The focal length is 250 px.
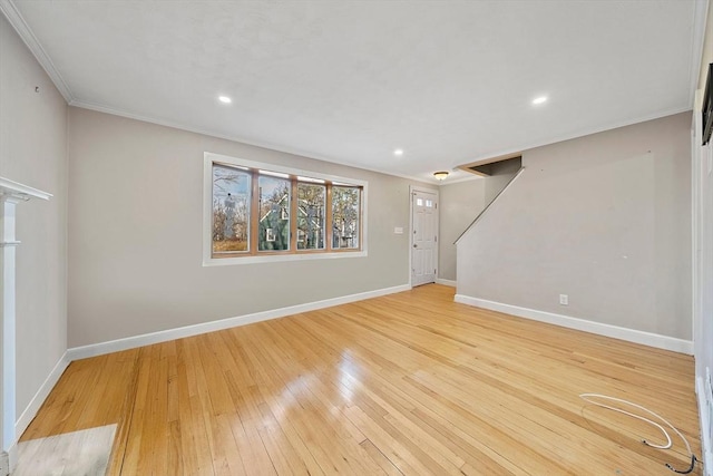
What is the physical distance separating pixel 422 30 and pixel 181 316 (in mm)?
3556

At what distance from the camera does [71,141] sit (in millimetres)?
2398

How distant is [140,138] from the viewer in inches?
107

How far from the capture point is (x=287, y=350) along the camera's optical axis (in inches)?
104

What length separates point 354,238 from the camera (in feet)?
15.8

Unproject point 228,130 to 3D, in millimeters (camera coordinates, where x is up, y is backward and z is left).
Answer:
(1304, -3086, 1555)

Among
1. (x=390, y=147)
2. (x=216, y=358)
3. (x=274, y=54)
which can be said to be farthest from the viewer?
(x=390, y=147)

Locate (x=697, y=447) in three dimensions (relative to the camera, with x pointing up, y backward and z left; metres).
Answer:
(-1.19, -1.44, -1.95)

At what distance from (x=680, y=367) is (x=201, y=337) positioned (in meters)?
4.81

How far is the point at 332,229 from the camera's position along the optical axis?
4.48 metres

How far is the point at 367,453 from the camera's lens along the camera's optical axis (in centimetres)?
140

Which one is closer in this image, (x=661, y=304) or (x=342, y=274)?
(x=661, y=304)

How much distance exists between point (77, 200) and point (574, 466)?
4.25 meters

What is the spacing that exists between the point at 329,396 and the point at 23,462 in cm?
166

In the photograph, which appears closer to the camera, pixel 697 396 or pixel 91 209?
pixel 697 396

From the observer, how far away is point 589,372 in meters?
2.22

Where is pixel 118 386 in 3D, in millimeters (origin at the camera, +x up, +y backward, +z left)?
(-1181, -2018, 1896)

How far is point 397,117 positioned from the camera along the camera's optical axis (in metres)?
2.73

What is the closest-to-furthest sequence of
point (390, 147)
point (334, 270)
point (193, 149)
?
point (193, 149) < point (390, 147) < point (334, 270)

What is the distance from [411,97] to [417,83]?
0.72 feet

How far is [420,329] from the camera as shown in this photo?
10.6ft

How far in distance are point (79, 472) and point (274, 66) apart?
8.82 feet

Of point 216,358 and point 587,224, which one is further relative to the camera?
point 587,224
